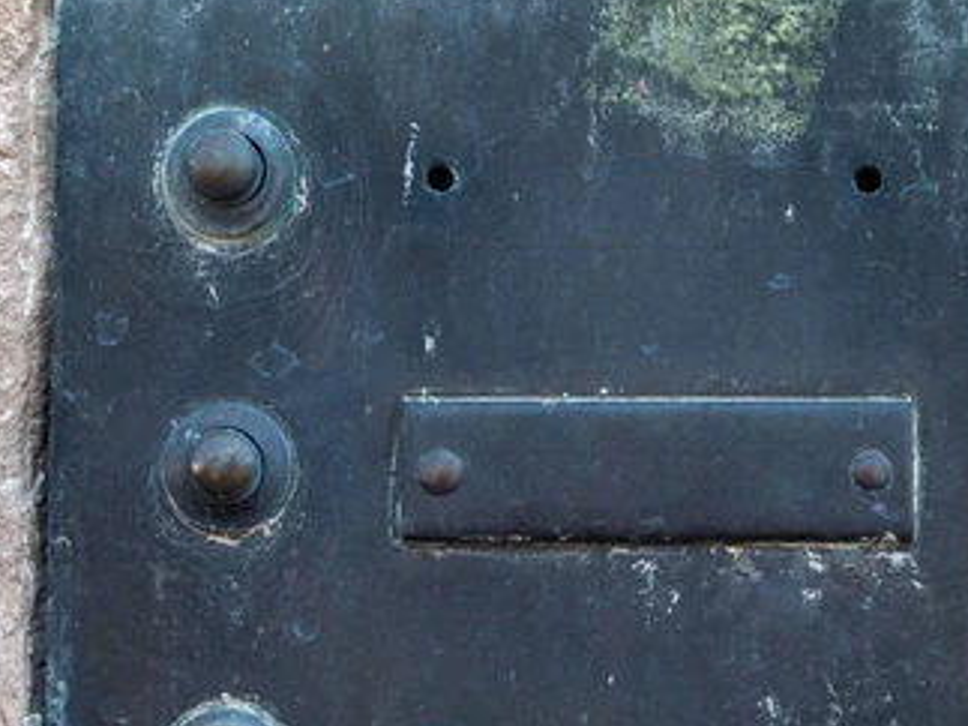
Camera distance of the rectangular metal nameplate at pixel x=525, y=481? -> Approx. 0.530 metres
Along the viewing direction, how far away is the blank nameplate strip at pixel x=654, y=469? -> Approx. 0.530 metres
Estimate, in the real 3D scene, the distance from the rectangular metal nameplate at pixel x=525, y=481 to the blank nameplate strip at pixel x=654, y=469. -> Approx. 0.022 metres
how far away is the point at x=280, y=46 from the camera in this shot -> Approx. 0.538 metres
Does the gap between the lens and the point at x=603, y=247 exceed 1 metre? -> No
